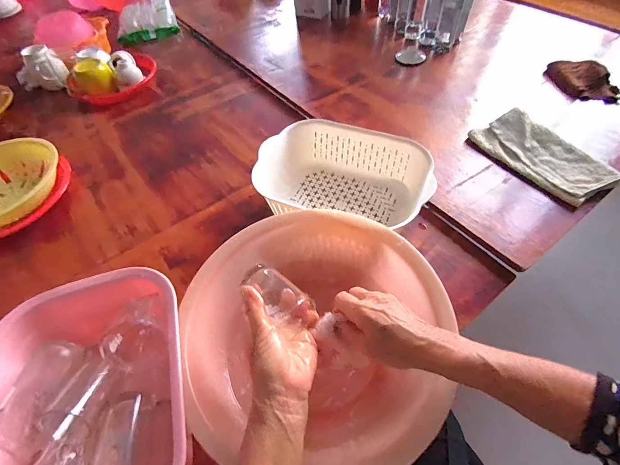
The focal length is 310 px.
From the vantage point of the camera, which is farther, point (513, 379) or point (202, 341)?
point (202, 341)

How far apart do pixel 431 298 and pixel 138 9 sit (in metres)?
1.392

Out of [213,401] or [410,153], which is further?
[410,153]

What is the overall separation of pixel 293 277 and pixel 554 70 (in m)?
0.817

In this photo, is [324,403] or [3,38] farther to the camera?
[3,38]

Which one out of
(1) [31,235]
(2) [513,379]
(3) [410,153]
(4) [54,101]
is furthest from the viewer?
(4) [54,101]

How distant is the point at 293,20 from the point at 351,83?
1.644 ft

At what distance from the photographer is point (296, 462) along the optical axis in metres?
0.274

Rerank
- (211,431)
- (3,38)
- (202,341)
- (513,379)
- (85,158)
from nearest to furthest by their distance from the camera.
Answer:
(513,379) → (211,431) → (202,341) → (85,158) → (3,38)

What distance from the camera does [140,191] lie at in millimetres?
678

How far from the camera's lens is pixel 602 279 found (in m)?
1.211

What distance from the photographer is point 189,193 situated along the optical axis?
26.06 inches

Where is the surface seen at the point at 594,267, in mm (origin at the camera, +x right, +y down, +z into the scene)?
(1112, 137, 1217)

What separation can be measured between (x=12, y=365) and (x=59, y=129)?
689 millimetres

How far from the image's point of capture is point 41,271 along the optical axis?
0.575 metres

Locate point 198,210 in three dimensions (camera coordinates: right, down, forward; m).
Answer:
(-0.226, -0.044, 0.630)

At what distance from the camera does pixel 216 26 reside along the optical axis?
1.056 m

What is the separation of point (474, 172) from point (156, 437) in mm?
658

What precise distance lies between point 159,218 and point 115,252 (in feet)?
0.327

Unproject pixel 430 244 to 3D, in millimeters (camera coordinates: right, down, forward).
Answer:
(213, 21, 548)

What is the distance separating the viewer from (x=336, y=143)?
62.7 cm

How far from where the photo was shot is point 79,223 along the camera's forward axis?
25.05 inches

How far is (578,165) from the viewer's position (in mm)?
573
